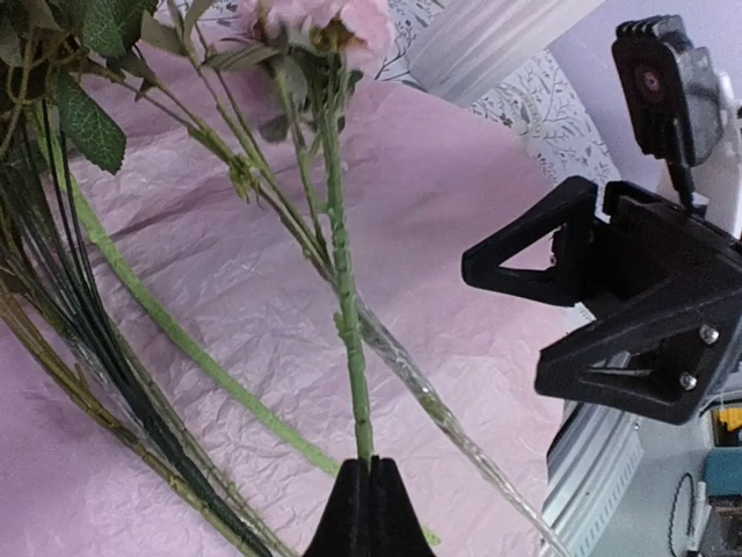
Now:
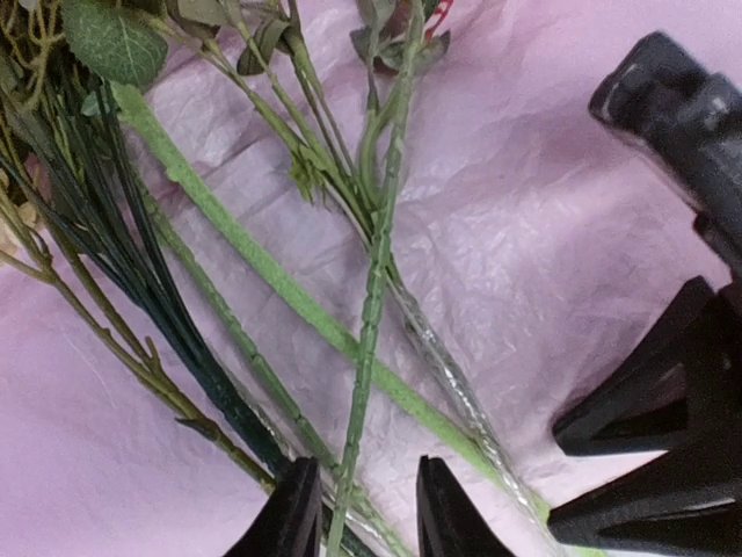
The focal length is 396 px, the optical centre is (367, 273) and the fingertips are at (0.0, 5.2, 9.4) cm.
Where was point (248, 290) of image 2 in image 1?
[136, 333]
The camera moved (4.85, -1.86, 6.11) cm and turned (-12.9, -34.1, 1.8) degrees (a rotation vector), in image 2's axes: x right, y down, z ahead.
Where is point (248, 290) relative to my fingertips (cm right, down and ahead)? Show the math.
In image 1: (136, 333)
Lens distortion: too large to triangulate
Estimated depth ≈ 14.3 cm
Right of the camera = (x - centre x) * depth / focal length = (248 - 367) * 14.3 / 396 = -4.3 cm
Down from the camera = (y - centre y) * depth / focal length = (290 - 273) * 14.3 / 396 = 0.6 cm
Offset = (right, down, depth) - fingertips = (-4.3, 0.6, 14.3) - (0.0, 5.2, 9.4) = (-4.3, -4.6, 4.9) cm
Between the fingers? no
